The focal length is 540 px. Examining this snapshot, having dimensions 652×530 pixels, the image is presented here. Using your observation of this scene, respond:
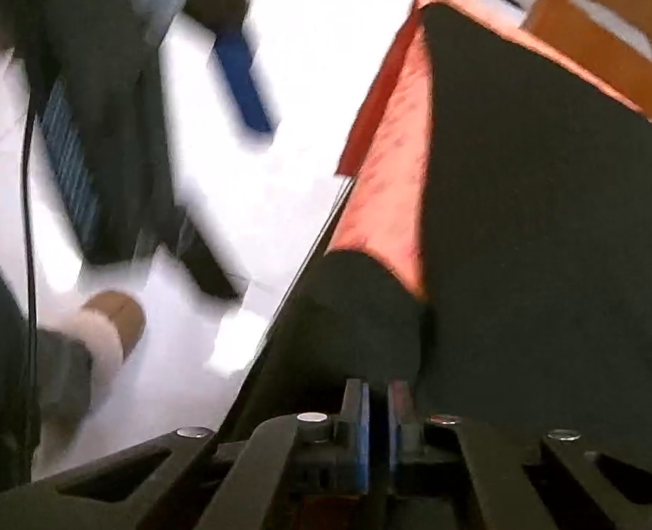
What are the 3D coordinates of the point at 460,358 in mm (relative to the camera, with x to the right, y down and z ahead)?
(76, 53, 300)

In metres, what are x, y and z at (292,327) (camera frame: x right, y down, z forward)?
(-0.018, 0.032, 0.284)

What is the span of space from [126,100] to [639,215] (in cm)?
44.7

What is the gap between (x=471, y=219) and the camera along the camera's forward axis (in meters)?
0.359

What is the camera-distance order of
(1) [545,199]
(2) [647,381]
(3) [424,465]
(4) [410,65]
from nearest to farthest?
1. (3) [424,465]
2. (2) [647,381]
3. (1) [545,199]
4. (4) [410,65]

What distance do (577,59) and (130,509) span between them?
82.2cm

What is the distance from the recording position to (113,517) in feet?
0.203

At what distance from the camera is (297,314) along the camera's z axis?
0.945 feet

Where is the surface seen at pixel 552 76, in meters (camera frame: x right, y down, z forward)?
(0.227, -0.193, 0.501)

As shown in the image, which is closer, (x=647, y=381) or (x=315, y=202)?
(x=647, y=381)

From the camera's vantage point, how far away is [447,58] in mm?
453

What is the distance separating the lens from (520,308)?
0.334 metres

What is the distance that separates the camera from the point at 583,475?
69 millimetres

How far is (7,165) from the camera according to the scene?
1175mm

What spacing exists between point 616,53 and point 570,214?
0.463 meters

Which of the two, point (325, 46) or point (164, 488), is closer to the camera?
point (164, 488)

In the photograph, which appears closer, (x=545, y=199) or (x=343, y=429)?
(x=343, y=429)

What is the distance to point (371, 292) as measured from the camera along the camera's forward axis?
305mm

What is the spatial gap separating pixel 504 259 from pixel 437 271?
0.056 m

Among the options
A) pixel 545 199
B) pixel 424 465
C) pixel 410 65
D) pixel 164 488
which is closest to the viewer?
pixel 164 488

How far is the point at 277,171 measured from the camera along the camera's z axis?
1.424 m

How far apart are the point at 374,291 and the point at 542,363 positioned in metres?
0.117

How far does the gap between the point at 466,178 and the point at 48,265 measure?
3.186 feet
